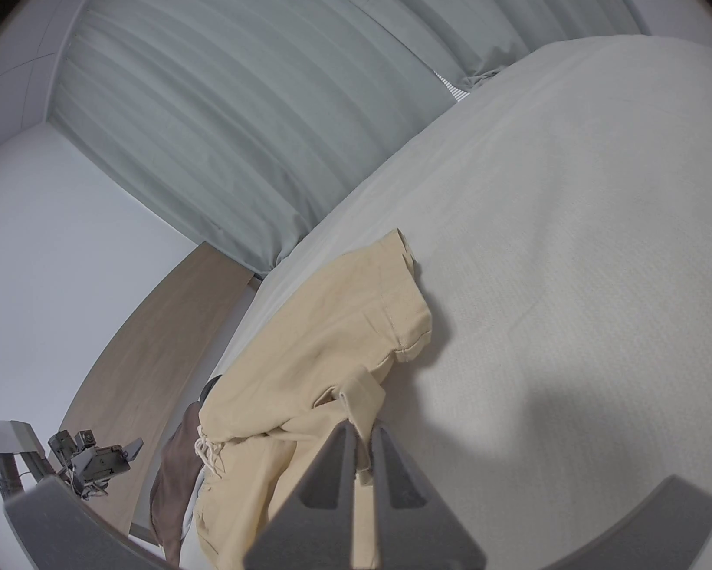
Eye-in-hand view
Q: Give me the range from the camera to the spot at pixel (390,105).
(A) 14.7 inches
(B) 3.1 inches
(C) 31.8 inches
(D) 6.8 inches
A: (C)
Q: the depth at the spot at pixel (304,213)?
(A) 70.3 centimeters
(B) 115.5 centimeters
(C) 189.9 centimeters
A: (B)
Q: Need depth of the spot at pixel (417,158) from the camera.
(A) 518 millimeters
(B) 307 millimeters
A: (A)
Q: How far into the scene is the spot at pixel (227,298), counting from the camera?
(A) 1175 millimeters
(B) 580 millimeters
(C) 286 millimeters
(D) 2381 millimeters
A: (A)
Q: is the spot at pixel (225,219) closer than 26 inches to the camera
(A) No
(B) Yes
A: (A)
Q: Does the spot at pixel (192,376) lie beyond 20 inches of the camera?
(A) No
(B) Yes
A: (B)
